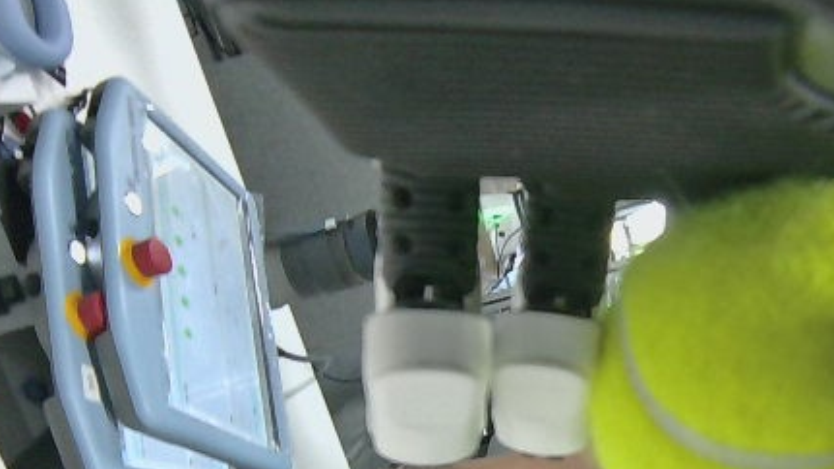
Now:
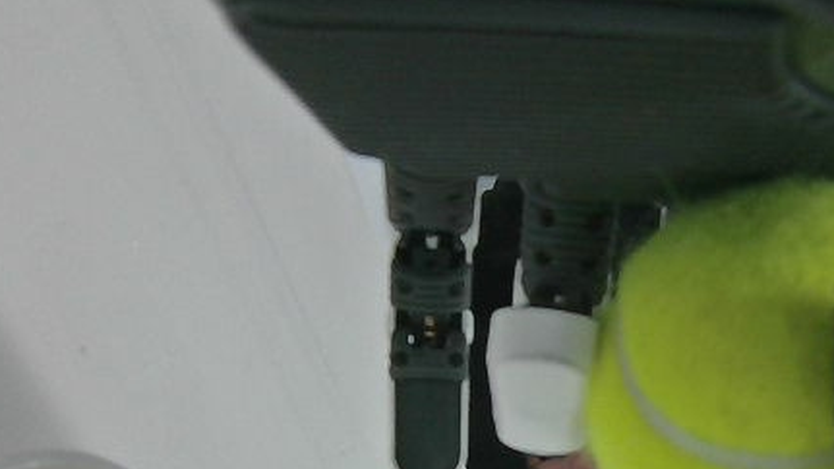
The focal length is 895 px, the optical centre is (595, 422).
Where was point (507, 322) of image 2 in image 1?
moved
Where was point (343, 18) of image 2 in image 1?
on the gripper
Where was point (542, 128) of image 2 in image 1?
on the gripper
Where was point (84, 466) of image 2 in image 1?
out of view
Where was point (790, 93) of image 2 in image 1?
on the gripper
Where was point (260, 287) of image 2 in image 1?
out of view
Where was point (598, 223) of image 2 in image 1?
moved
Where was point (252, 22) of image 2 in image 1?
on the gripper
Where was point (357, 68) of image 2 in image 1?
on the gripper
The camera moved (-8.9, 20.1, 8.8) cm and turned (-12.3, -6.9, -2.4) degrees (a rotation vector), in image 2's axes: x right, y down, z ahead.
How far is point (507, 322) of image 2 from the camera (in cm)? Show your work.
In image 1: it moved, so can't triangulate
Depth ≈ 14.2 cm
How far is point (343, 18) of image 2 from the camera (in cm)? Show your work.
In image 1: it moves with the camera, so can't triangulate
Depth ≈ 7.8 cm
